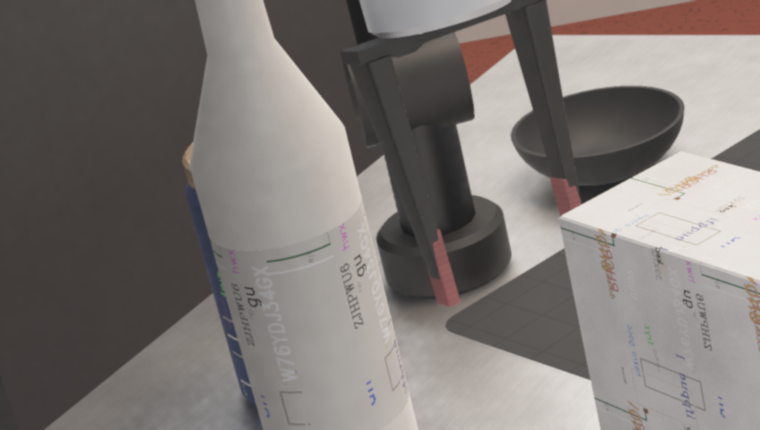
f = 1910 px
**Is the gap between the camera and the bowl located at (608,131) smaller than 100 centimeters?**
No.

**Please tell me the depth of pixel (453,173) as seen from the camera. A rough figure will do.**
Approx. 113 centimeters.

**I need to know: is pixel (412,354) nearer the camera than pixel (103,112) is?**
Yes.

